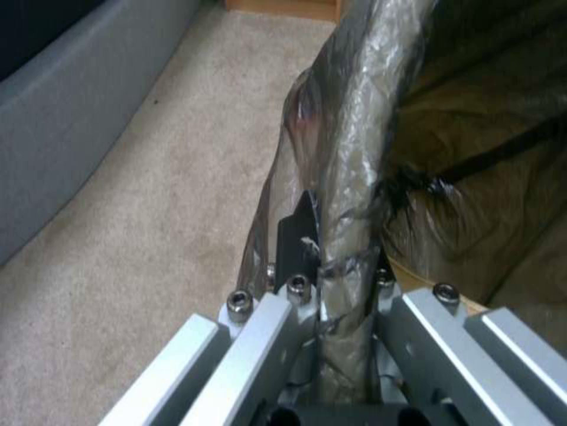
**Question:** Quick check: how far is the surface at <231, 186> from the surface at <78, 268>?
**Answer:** Roughly 29.3cm in a straight line.

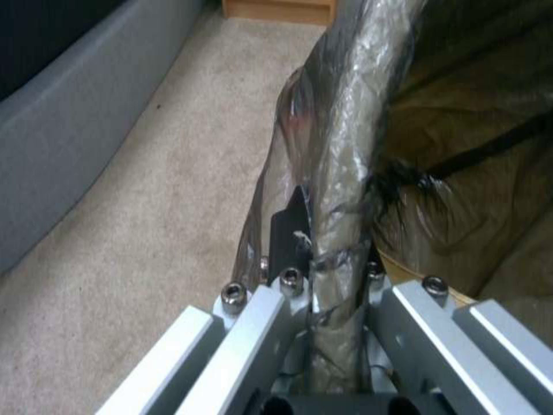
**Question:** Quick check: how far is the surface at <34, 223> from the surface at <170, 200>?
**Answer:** Roughly 24.7cm in a straight line.

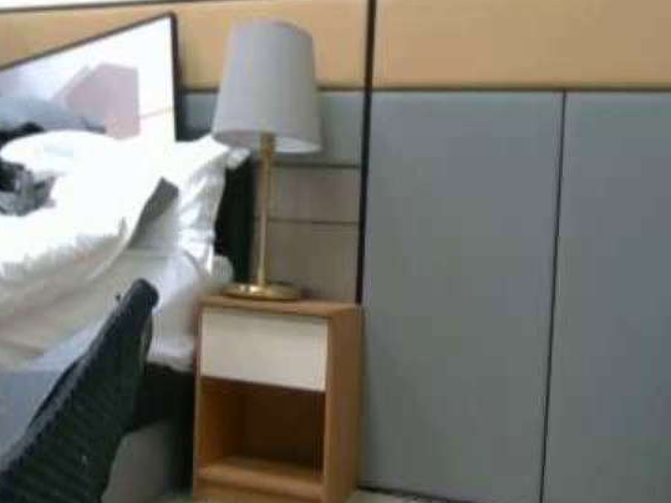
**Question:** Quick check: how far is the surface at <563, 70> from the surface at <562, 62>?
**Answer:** Roughly 1.6cm in a straight line.

